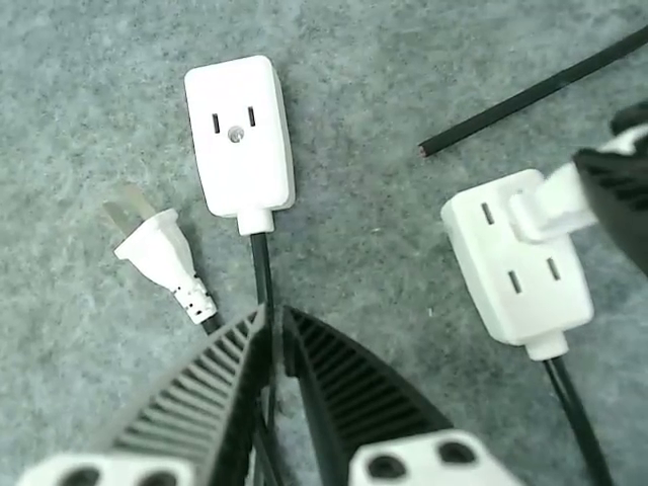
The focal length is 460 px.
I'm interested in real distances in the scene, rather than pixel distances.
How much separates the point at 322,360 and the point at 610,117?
0.400 ft

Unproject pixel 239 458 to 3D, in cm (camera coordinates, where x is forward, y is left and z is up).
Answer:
(8.8, 1.4, -4.2)

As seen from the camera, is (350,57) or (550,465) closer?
(550,465)

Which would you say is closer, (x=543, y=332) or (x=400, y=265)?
(x=543, y=332)

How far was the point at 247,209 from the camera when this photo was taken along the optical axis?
0.460ft

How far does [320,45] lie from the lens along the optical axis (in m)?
0.158

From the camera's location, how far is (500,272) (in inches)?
5.01

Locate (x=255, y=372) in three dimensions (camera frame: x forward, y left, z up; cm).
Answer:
(10.4, 1.3, -3.1)

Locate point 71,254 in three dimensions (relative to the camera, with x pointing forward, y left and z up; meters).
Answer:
(0.158, 0.083, -0.006)

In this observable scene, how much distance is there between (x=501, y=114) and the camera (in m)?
0.149

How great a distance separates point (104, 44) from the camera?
0.168 metres

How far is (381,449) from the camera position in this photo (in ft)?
0.244

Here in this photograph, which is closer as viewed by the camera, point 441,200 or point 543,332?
point 543,332

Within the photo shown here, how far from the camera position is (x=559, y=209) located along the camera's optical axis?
0.109m

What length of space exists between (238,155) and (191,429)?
0.267 ft

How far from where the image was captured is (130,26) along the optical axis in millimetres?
167

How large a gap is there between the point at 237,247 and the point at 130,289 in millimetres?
39

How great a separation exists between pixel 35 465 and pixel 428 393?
0.422 feet

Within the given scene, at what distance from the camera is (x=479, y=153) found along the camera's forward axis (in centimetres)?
14.9

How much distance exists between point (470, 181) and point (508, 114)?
2.5 centimetres

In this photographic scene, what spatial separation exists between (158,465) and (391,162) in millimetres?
111
